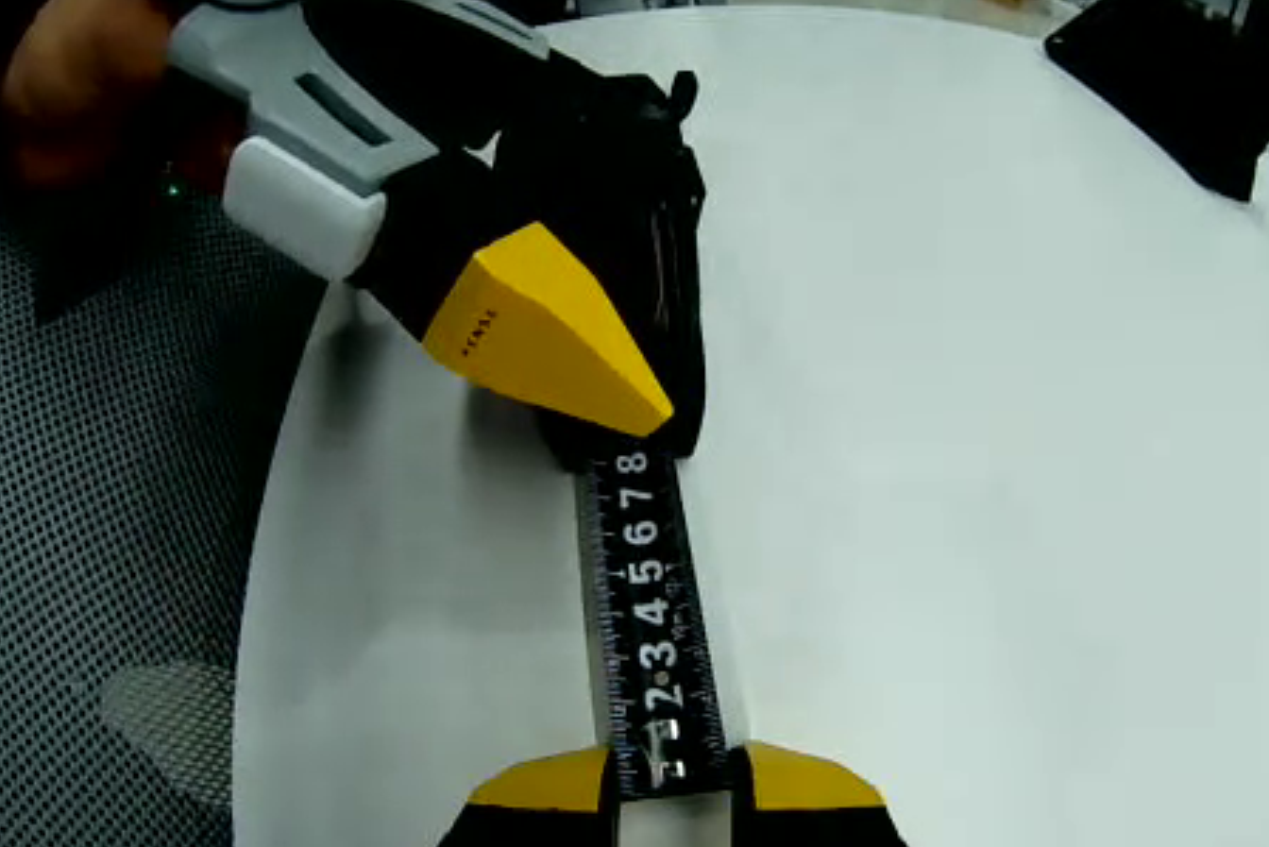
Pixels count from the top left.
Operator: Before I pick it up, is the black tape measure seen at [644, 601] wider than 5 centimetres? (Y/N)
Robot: N
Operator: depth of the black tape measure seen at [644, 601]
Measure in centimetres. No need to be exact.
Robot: Roughly 13 centimetres.
